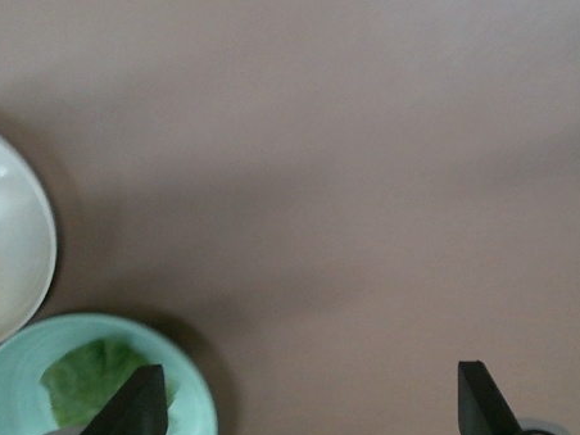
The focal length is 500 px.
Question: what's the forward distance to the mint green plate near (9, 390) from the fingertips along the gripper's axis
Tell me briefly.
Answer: About 23.1 centimetres.

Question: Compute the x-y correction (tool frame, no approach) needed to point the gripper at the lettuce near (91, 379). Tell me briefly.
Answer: Adjust 19.1 centimetres to the left and 12.1 centimetres down.

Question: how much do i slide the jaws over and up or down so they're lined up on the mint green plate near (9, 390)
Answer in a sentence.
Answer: Move 26.5 centimetres to the left and 13.6 centimetres down to align with the mint green plate near (9, 390).

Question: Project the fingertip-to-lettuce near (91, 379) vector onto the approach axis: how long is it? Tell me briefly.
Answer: Around 22.1 centimetres forward.

